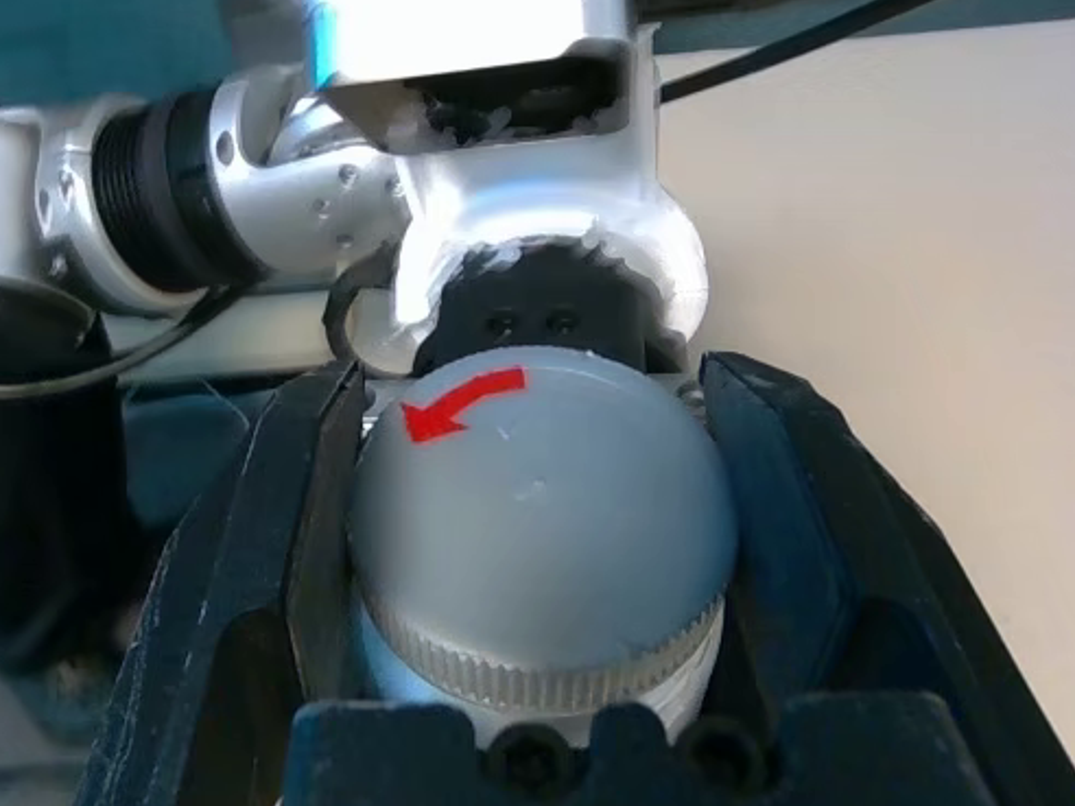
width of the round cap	4.7 cm
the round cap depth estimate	10.3 cm
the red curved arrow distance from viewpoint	11.6 cm
